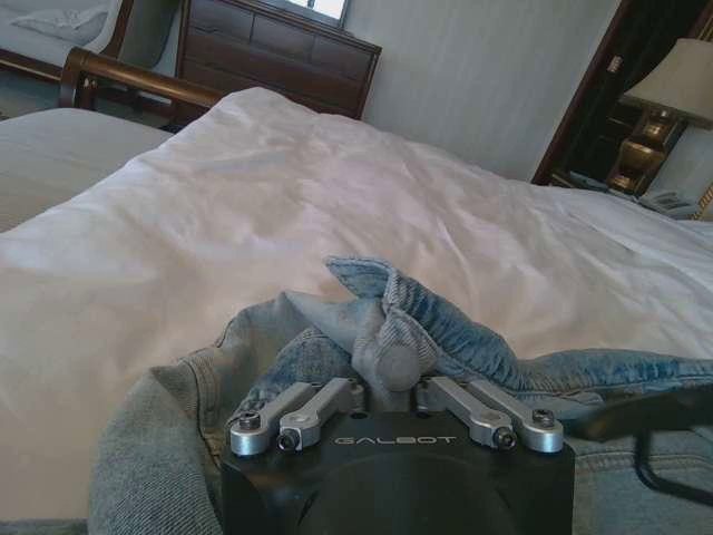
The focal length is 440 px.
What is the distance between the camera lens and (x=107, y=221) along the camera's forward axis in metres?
0.38

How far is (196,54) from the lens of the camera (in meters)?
2.56

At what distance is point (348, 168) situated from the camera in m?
0.85

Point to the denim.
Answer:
(468, 328)

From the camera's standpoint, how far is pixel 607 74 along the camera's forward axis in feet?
10.18

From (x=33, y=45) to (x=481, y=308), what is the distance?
279.2 centimetres

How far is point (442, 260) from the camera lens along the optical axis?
1.861ft

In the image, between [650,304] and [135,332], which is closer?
[135,332]

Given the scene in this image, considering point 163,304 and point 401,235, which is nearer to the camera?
point 163,304

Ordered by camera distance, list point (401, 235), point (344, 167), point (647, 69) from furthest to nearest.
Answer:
point (647, 69) > point (344, 167) > point (401, 235)

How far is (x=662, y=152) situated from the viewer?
2.19 m

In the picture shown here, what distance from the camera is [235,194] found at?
0.54m

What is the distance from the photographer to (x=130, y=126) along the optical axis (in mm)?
1227

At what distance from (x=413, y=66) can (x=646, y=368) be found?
10.391ft

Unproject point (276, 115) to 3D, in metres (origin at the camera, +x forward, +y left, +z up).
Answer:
(1.063, 0.196, 0.382)

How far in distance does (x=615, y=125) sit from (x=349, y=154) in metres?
3.08

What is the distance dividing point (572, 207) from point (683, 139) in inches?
59.00

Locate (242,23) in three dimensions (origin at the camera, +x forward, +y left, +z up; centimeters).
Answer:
(250.7, 66.3, 143.1)
